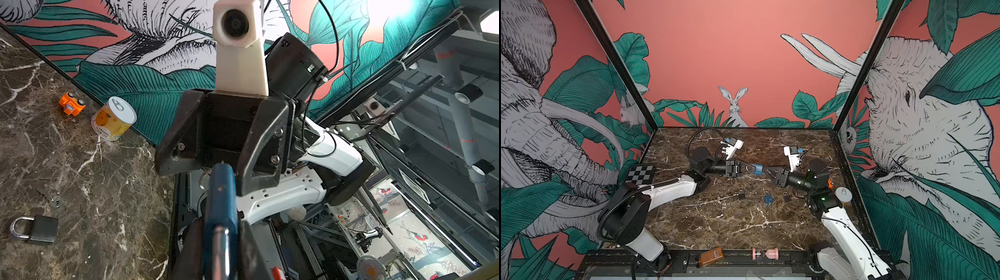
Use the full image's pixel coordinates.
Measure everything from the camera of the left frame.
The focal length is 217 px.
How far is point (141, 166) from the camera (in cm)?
53.1
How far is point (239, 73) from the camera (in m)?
0.188
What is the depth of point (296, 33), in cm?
61.7
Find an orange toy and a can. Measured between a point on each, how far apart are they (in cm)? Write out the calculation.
Orange toy: at (72, 102), depth ≈ 44.7 cm
Can: at (114, 118), depth ≈ 47.3 cm
Difference in the image plane ≈ 8.1 cm
Depth difference = 47.3 - 44.7 = 2.6 cm
Total distance = sqrt(difference in the image plane^2 + depth difference^2) = sqrt(8.1^2 + 2.6^2) = 8.5 cm
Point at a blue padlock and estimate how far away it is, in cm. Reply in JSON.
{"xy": [219, 190], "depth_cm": 8.9}
